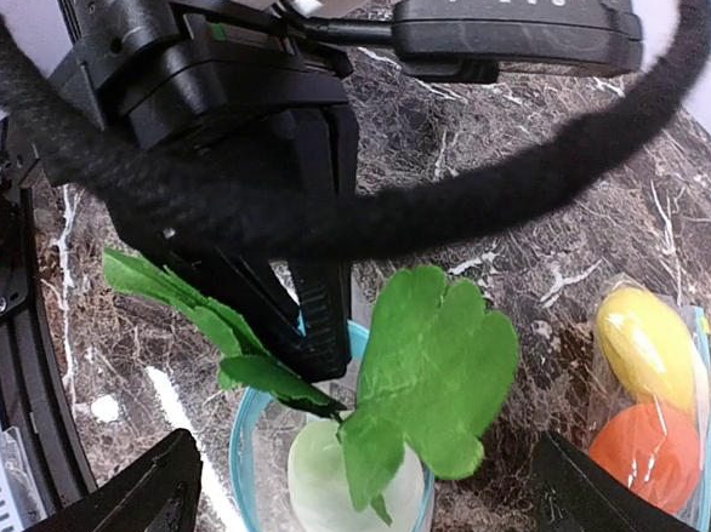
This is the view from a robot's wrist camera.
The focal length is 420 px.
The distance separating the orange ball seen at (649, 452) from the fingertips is 7 in.
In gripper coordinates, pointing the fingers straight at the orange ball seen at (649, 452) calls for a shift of 6 in right and 3 in down.
